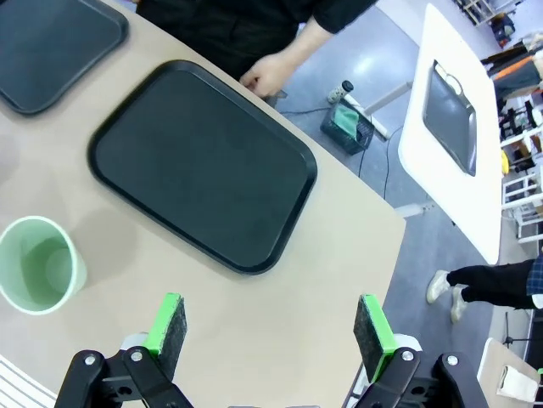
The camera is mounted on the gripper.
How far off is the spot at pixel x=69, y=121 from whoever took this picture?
The spot at pixel x=69, y=121 sits about 385 millimetres away.

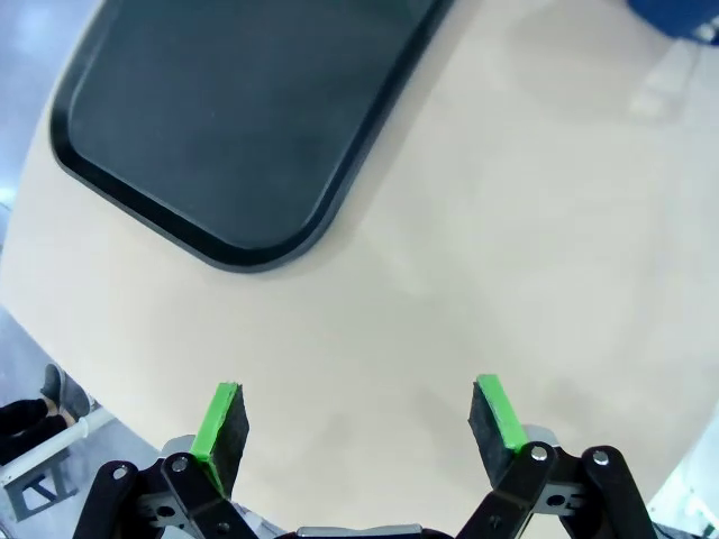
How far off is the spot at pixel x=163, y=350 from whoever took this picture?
The spot at pixel x=163, y=350 sits about 261 millimetres away.

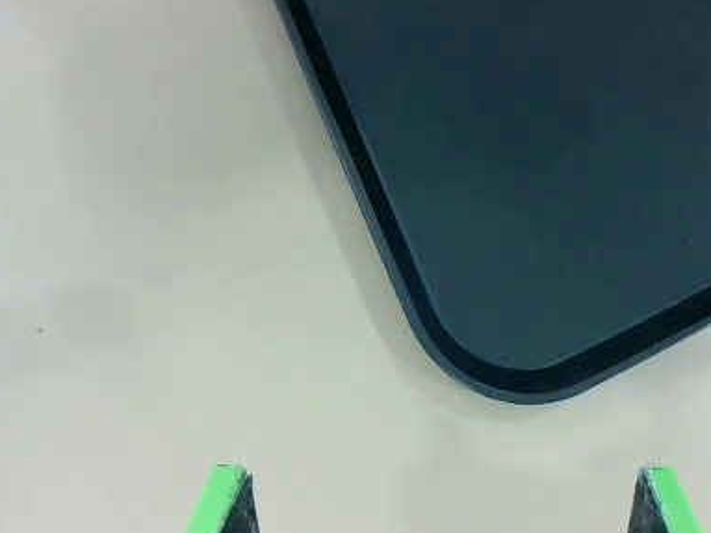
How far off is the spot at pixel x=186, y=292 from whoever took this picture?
The spot at pixel x=186, y=292 sits about 285 millimetres away.

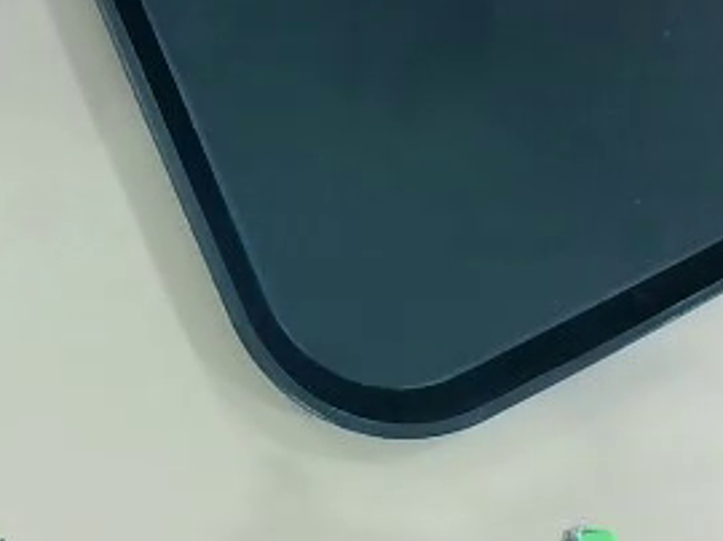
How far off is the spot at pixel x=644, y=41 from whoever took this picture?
The spot at pixel x=644, y=41 sits about 331 millimetres away.

